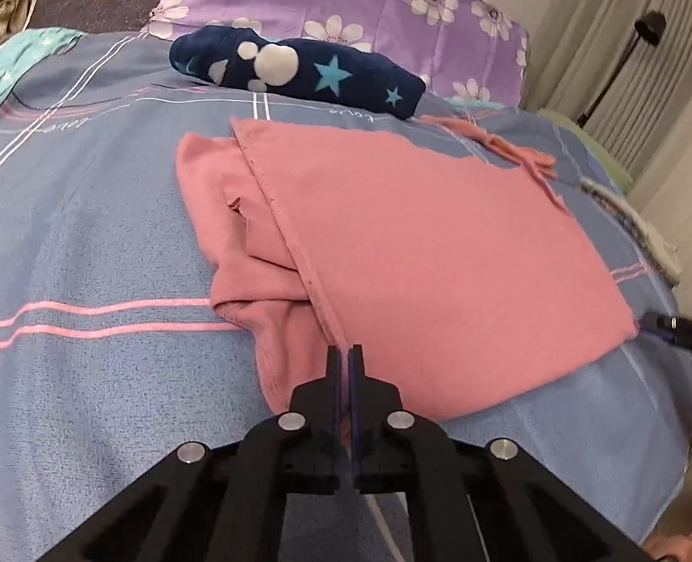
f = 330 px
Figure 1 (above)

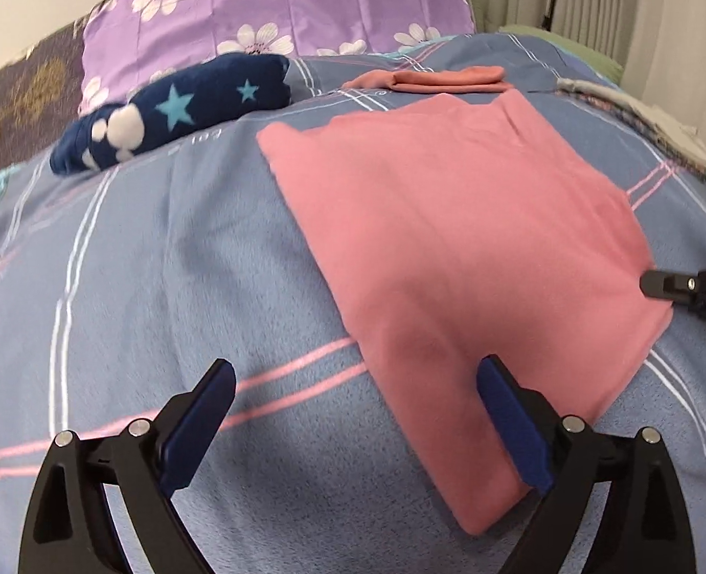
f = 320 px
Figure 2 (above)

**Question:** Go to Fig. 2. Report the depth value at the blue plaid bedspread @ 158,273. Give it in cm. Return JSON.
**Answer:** {"estimate_cm": 16.2}

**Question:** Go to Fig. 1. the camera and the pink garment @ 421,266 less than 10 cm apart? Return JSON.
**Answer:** {"estimate": false}

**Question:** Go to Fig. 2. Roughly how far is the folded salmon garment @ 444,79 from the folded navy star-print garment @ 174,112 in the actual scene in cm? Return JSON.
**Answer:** {"estimate_cm": 34.2}

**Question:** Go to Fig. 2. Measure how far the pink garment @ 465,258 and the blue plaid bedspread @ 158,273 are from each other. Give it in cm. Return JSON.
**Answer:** {"estimate_cm": 17.1}

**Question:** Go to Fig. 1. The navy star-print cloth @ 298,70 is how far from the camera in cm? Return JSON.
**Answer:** {"estimate_cm": 38.0}

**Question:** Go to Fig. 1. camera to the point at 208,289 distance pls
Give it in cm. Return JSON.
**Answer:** {"estimate_cm": 16.0}

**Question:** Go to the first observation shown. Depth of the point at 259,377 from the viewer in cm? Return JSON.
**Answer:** {"estimate_cm": 13.9}

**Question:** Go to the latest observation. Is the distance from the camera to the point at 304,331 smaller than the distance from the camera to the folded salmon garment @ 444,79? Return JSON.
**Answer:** {"estimate": true}

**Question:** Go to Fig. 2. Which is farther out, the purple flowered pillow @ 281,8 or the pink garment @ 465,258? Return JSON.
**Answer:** {"estimate": "purple flowered pillow"}

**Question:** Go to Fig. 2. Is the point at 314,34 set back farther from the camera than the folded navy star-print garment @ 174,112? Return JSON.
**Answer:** {"estimate": true}

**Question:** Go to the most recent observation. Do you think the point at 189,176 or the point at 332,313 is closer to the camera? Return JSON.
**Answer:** {"estimate": "point at 332,313"}

